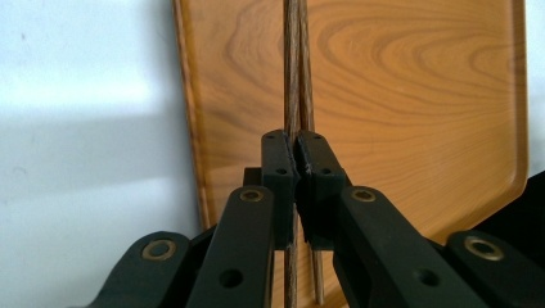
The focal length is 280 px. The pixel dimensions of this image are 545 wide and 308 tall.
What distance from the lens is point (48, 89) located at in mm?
91

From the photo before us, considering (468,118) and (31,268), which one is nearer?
(31,268)

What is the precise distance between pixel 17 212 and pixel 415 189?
8.85 inches

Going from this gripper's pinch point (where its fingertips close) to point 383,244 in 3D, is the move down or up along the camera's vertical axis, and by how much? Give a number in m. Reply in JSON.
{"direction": "down", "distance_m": 0.017}

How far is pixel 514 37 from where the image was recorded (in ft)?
1.016

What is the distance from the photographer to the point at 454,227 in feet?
0.796

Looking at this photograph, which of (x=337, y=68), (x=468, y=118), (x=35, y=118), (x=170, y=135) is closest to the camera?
(x=35, y=118)

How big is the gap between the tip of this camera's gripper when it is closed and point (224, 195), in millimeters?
38

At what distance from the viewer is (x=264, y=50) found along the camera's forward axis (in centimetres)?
13.4

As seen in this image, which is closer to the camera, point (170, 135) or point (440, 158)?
point (170, 135)

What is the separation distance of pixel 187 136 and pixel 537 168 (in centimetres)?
48.2

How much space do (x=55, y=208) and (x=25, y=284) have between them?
0.081 feet

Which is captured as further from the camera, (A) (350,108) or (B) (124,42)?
(A) (350,108)

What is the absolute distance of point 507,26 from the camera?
1.004ft

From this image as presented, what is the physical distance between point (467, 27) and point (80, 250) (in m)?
0.325

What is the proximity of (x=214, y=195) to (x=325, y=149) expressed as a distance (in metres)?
0.056

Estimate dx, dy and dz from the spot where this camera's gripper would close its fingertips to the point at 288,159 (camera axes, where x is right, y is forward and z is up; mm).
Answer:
(-5, -25, 0)

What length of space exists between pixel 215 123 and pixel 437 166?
7.59 inches

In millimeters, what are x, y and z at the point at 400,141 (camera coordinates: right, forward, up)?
(90, 197, 9)

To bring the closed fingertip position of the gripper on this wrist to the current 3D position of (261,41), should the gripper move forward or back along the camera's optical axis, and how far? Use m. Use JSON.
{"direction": "forward", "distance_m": 0.021}

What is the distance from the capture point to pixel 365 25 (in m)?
0.173

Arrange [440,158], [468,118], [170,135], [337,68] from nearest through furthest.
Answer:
[170,135]
[337,68]
[440,158]
[468,118]

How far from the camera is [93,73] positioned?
0.324 ft

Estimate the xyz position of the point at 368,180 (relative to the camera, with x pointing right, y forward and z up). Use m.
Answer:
(0.061, 0.178, -0.017)

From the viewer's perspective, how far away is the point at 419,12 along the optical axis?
0.207 metres

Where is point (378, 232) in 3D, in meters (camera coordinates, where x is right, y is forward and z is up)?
(0.023, 0.060, -0.017)

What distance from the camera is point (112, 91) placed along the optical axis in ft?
0.336
